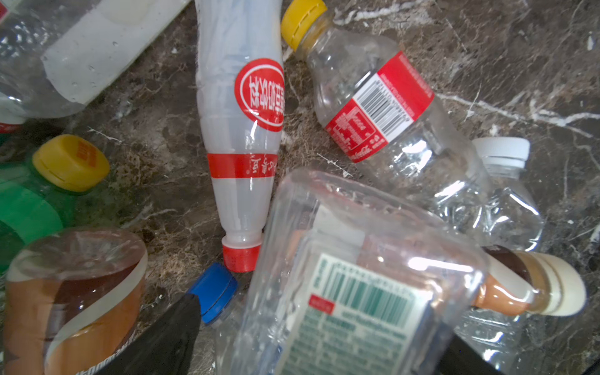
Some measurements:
Q: What is the separation between the fingertips and the bottle seen at [240, 83] (inches)? A rough figure will do.
A: 4 inches from the fingertips.
